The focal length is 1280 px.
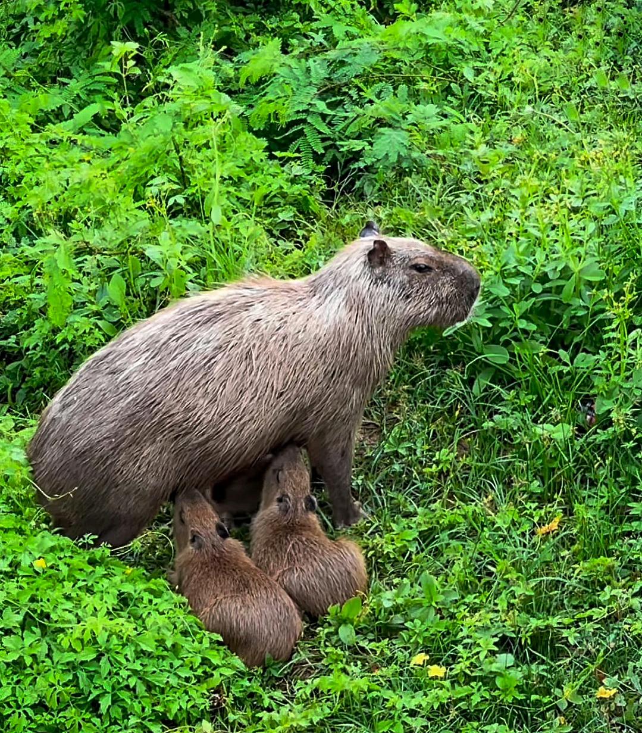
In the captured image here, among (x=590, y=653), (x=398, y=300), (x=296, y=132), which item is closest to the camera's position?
(x=590, y=653)

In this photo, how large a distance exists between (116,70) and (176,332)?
1.89 meters

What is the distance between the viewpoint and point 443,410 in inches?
203

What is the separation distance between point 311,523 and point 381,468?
58cm

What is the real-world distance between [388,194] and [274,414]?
72.7 inches

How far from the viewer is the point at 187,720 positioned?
392 centimetres

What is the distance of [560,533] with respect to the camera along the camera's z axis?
458 centimetres

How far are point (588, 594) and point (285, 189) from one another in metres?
2.59

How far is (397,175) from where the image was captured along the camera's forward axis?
6234 millimetres

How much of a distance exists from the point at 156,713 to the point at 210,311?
1.55 metres

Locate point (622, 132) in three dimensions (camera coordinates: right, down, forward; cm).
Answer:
(150, -116, 635)

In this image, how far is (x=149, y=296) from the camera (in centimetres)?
554

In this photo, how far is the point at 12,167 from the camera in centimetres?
600

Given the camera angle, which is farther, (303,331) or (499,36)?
(499,36)

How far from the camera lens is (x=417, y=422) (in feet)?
16.9

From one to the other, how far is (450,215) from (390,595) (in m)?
2.16

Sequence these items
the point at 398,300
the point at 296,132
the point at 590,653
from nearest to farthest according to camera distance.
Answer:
1. the point at 590,653
2. the point at 398,300
3. the point at 296,132

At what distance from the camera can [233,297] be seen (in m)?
4.85

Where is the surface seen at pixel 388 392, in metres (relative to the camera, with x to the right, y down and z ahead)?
(0.28, 0.11, 5.30)

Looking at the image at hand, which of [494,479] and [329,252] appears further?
[329,252]

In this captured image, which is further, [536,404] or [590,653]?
[536,404]

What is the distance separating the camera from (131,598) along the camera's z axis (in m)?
4.14

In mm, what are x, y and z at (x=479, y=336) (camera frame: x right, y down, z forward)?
(646, -124, 5207)
